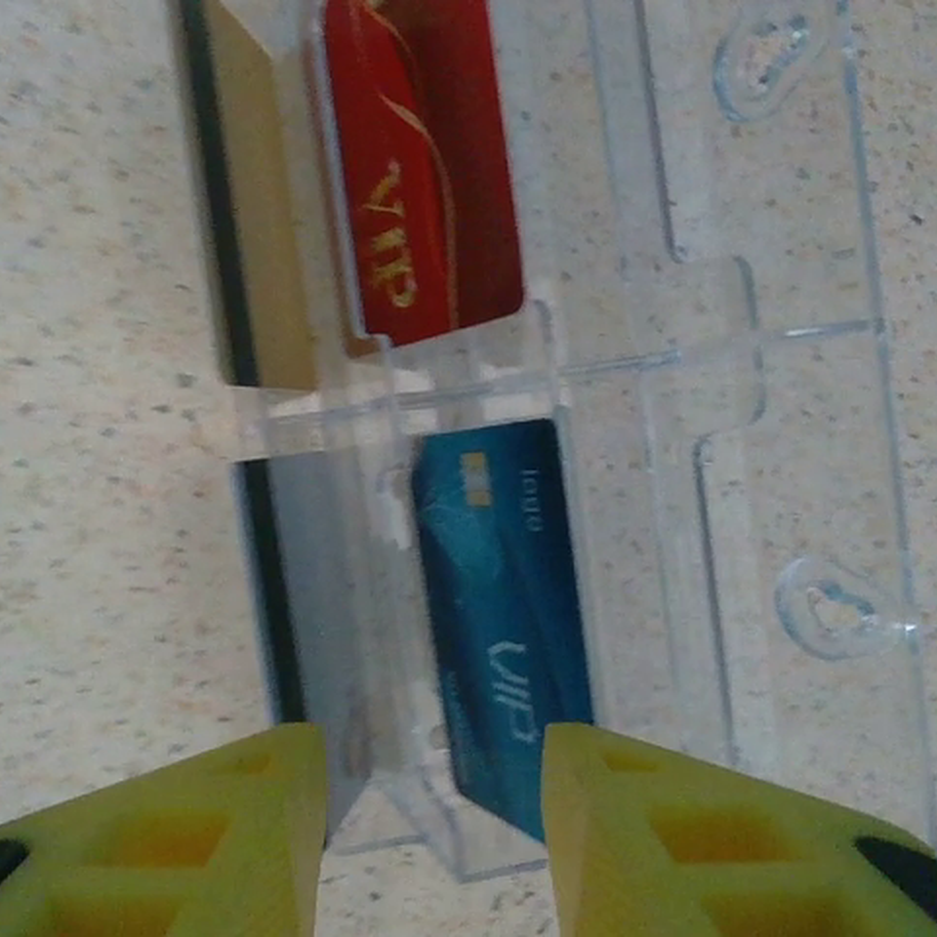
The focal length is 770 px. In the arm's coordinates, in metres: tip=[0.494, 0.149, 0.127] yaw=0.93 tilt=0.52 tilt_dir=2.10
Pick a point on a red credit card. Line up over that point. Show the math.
Red credit card: pixel (416, 108)
Where the gripper would land: (346, 626)
Offset right in the picture ≈ 0.010 m
Offset up in the picture ≈ 0.106 m
Picture right, in the arm's axes = (cos(yaw), sin(yaw)) = (cos(0.93), sin(0.93)) = (0.598, 0.802)
Picture up, in the arm's axes = (-sin(yaw), cos(yaw)) = (-0.802, 0.598)
Move = offset right * picture right + offset up * picture up = 0.010 * (0.598, 0.802) + 0.106 * (-0.802, 0.598) = (-0.079, 0.071) m
Goal = tip + move = (0.494, 0.149) + (-0.079, 0.071) = (0.415, 0.220) m
Length of the move = sqrt((-0.079)^2 + 0.071^2) = 0.106 m
Lined up before moving (within 0.02 m)? 0.106 >= 0.02, so no
